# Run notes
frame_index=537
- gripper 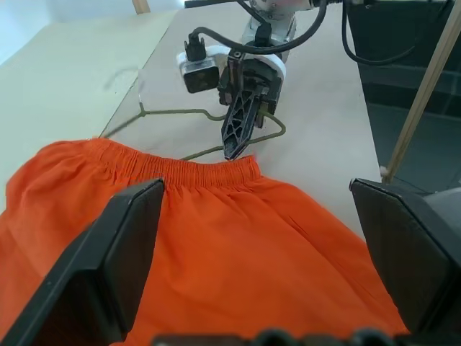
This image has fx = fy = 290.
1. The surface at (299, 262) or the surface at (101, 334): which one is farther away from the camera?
The surface at (299, 262)
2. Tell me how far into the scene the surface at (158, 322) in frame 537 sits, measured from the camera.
248 mm
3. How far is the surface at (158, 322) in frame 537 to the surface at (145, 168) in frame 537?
174 mm
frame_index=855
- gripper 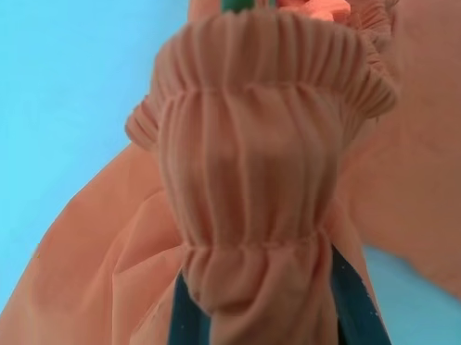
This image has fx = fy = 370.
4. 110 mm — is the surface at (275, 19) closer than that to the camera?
Yes
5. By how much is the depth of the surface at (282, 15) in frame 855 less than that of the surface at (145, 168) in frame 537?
280 mm
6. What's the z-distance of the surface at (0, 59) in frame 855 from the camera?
295 mm
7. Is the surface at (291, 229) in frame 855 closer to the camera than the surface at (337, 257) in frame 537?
Yes
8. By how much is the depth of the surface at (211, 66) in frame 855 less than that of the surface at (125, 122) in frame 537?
400 mm
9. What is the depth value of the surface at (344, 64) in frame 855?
68 mm
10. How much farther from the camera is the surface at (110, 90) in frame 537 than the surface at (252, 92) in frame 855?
472 mm
